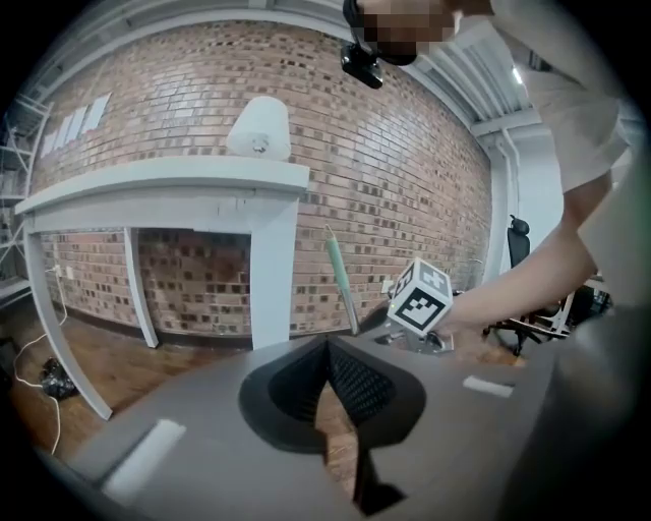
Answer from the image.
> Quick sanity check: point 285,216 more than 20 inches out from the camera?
no
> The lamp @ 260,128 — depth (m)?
Roughly 0.335 meters from the viewpoint.
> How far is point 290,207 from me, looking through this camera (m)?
About 0.173 meters from the camera.
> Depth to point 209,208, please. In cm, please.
Roughly 14.5 centimeters from the viewpoint.
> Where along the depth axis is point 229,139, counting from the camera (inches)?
Point 229,139 sits about 13.6 inches away.
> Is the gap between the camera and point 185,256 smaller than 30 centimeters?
no
